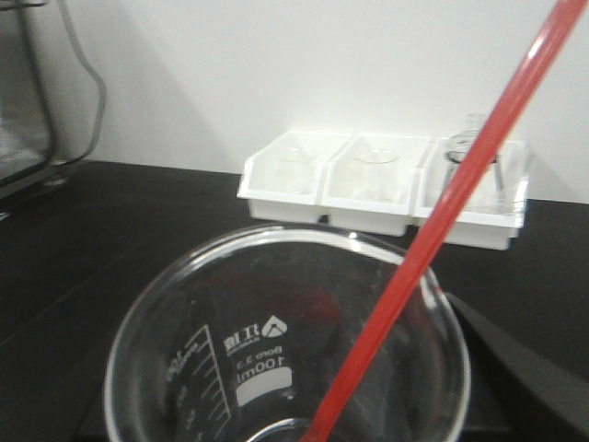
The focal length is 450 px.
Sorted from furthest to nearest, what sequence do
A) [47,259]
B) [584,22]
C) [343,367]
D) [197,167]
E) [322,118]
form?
[197,167] > [322,118] > [47,259] > [584,22] > [343,367]

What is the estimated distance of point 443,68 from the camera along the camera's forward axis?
2.789 feet

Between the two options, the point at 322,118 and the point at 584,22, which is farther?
the point at 322,118

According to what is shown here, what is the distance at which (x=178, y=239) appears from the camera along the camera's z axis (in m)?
0.833

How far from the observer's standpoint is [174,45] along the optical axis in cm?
104.8

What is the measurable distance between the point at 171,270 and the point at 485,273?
0.649 meters

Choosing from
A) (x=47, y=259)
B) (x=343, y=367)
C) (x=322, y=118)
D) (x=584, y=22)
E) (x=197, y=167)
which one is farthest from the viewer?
(x=197, y=167)

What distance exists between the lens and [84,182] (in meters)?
1.149

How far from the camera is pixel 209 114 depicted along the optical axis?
42.94 inches

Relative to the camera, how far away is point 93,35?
1.118 m

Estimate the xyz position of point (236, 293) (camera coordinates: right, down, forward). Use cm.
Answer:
(-1.5, 2.2, 11.4)

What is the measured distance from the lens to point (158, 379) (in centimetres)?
9.7

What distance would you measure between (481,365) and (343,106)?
0.898 metres

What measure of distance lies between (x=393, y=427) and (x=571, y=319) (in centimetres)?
56.5

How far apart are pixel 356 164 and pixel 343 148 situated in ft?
0.165

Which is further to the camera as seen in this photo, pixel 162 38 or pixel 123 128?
pixel 123 128

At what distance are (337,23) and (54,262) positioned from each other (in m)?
0.680

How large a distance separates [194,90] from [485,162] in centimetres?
105.7

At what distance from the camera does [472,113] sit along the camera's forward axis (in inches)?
33.89

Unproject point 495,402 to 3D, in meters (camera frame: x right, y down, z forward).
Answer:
(0.038, 0.037, 0.087)

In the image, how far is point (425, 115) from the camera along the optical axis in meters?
0.898

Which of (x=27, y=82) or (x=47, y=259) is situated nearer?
(x=47, y=259)

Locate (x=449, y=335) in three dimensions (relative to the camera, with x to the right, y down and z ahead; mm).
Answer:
(32, 27, 96)
